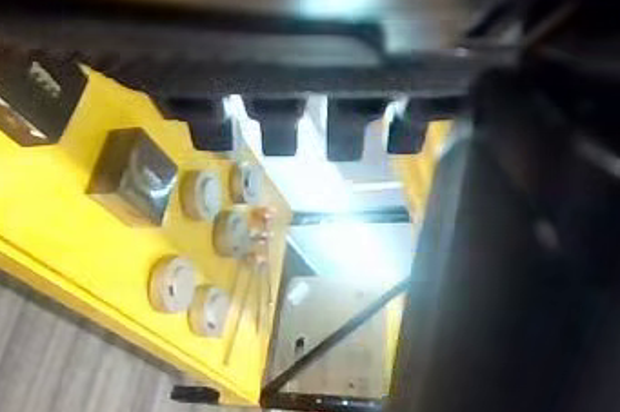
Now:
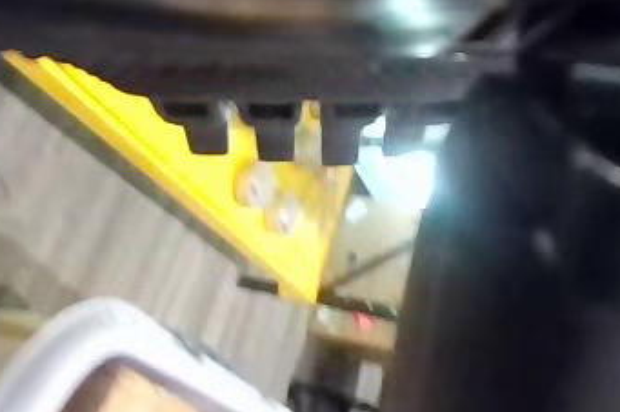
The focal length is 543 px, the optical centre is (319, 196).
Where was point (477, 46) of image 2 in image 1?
on the gripper
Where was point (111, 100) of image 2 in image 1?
out of view
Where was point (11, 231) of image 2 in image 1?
out of view
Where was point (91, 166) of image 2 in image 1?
out of view
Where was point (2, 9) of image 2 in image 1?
on the gripper
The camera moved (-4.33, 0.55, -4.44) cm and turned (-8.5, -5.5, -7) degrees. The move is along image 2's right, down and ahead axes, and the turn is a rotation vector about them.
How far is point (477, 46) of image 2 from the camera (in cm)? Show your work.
In image 1: it moves with the camera, so can't triangulate
Estimated depth: about 5.3 cm
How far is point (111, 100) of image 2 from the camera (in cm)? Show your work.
In image 1: out of view, so can't triangulate
Estimated depth: about 64.0 cm
